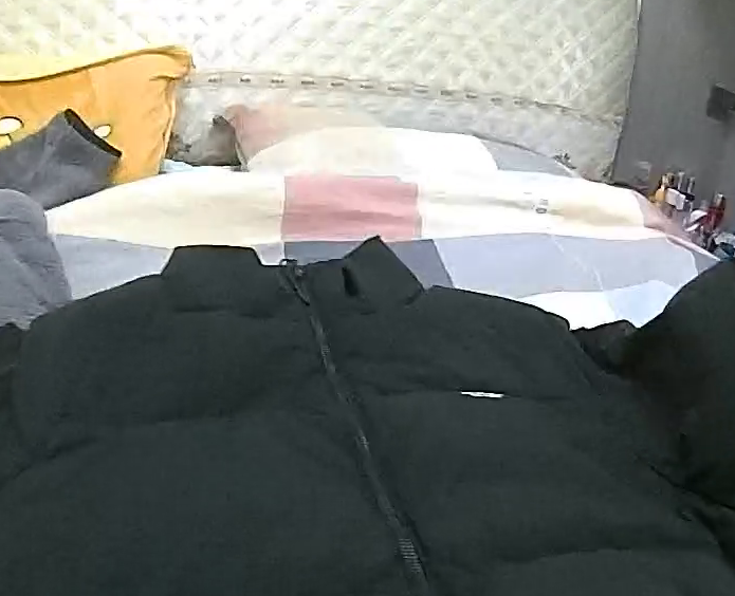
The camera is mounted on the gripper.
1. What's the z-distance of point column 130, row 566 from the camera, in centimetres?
27.3
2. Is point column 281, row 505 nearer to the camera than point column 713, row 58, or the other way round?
point column 281, row 505
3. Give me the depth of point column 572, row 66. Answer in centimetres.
131.2
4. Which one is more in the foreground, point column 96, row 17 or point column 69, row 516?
point column 69, row 516
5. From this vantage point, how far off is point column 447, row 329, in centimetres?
51.5
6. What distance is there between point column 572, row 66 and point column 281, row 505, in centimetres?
127.0
